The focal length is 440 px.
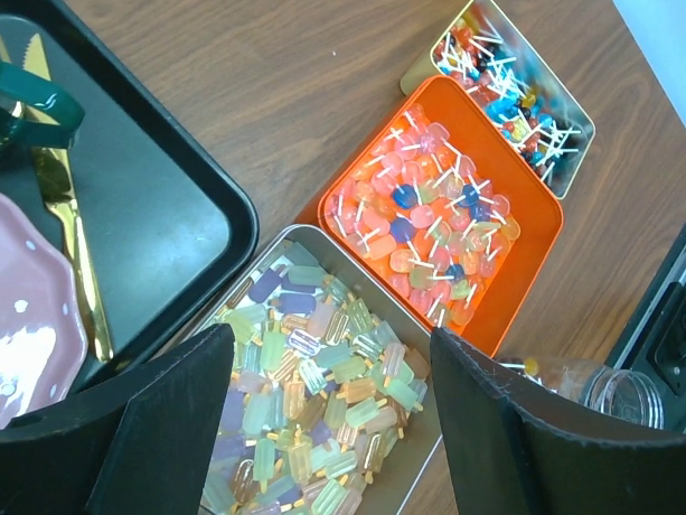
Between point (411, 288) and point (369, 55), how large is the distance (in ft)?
0.72

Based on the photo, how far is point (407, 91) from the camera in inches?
16.18

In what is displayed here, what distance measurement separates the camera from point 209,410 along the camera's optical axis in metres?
0.12

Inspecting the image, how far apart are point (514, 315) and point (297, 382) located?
185 mm

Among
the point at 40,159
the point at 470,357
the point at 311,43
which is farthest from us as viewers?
the point at 311,43

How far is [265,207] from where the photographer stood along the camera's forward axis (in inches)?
13.58

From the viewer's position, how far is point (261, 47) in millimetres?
363

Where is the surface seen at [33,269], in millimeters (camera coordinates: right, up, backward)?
(-186, -7, -265)

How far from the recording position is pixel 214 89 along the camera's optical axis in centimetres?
34.2

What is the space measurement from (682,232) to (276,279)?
22.75 inches

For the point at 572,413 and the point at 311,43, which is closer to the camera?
the point at 572,413

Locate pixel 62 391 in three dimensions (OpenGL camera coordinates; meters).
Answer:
(-0.162, -0.077, -0.252)

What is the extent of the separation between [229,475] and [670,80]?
0.79m

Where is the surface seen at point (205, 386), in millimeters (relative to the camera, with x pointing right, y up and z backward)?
(-38, -36, -120)

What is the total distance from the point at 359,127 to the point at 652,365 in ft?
1.47

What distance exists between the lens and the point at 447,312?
1.275 ft

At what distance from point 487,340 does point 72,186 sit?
12.93 inches

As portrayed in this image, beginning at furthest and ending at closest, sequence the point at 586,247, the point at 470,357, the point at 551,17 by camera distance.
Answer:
the point at 551,17 → the point at 586,247 → the point at 470,357

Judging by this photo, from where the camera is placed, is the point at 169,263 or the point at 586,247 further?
the point at 586,247

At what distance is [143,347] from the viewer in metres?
0.28

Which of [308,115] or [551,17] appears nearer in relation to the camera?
[308,115]

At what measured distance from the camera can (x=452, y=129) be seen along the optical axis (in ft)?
1.35

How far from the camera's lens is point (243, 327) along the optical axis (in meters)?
0.32
